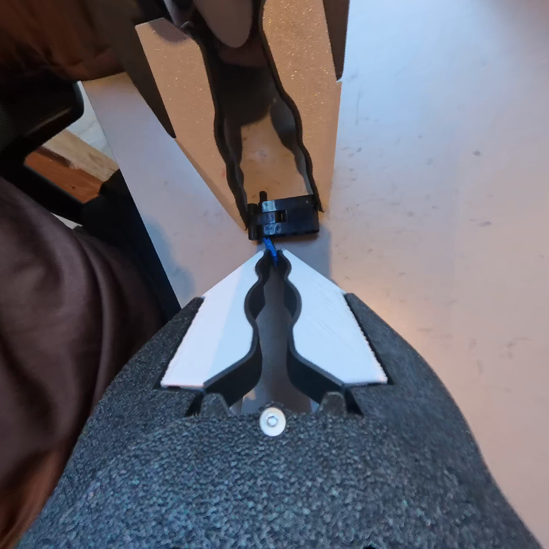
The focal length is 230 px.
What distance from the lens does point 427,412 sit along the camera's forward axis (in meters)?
0.057

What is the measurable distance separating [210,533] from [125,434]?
1.13 inches

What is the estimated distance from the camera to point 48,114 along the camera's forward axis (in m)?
0.245

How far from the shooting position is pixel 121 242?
293 millimetres

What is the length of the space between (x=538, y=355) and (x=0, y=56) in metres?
0.445

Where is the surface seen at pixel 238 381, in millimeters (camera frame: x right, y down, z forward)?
(-11, 32, 69)

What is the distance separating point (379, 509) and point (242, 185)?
0.169 metres

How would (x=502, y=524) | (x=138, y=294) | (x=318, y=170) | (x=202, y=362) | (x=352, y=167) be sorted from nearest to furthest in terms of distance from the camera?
(x=502, y=524)
(x=202, y=362)
(x=318, y=170)
(x=352, y=167)
(x=138, y=294)

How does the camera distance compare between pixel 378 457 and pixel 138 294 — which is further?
pixel 138 294

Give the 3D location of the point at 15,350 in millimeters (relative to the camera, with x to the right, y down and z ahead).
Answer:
(-177, 52, 157)

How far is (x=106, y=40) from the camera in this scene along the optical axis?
0.184 m

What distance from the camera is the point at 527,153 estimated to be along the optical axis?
0.426ft

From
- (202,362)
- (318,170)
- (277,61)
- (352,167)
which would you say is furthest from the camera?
(352,167)

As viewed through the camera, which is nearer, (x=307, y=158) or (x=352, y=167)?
(x=307, y=158)

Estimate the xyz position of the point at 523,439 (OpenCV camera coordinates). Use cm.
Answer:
(12.5, 8.3, 11.6)

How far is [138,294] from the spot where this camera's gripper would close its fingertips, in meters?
0.176

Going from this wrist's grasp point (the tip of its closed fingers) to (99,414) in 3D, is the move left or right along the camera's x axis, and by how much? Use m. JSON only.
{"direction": "left", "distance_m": 0.042}

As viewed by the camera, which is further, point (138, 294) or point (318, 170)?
point (138, 294)

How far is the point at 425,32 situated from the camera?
149 millimetres

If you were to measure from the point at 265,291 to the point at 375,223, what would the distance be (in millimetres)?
82

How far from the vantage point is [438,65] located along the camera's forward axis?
0.477 feet

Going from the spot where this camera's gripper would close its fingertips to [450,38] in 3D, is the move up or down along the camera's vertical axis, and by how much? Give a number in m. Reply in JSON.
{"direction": "up", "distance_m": 0.135}

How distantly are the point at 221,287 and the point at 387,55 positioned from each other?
0.616 feet

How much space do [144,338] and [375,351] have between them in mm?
231

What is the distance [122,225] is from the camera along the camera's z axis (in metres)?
0.298

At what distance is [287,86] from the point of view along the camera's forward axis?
0.104 m

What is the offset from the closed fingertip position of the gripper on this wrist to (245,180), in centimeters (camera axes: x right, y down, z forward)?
(-2.0, -5.4, 1.4)
